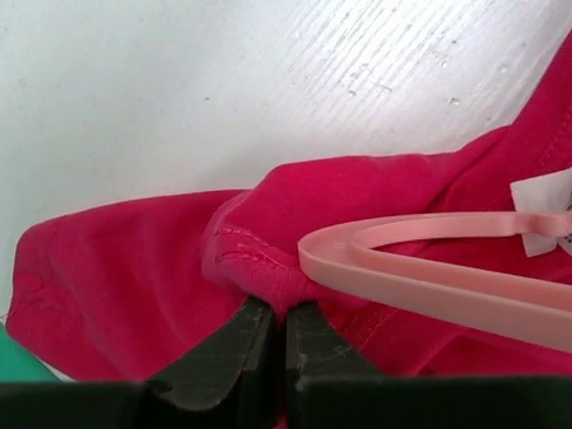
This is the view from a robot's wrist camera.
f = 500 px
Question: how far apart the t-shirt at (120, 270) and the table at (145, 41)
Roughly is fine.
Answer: 10 cm

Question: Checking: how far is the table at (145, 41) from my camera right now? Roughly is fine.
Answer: 21 cm

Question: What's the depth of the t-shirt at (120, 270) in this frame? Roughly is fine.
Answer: 21 cm

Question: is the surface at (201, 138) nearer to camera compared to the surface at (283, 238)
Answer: no

